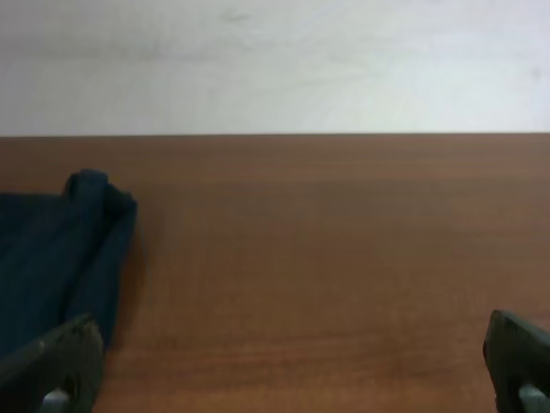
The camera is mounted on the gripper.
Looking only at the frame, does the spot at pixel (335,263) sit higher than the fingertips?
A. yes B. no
A.
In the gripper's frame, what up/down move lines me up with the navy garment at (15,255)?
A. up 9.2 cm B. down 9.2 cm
B.
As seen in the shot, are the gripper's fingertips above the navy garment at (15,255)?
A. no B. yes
A.
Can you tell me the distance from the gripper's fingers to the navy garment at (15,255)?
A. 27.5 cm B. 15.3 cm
A.
